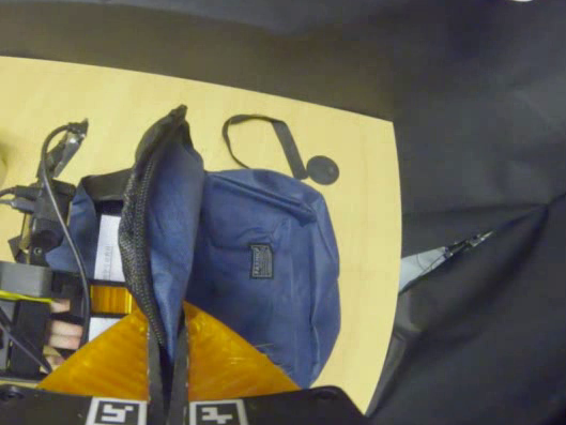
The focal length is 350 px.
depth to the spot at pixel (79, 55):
0.54 meters
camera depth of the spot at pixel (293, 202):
0.48 meters
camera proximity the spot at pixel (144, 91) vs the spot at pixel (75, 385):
the spot at pixel (75, 385)
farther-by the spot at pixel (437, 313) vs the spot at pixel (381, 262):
0.47 meters
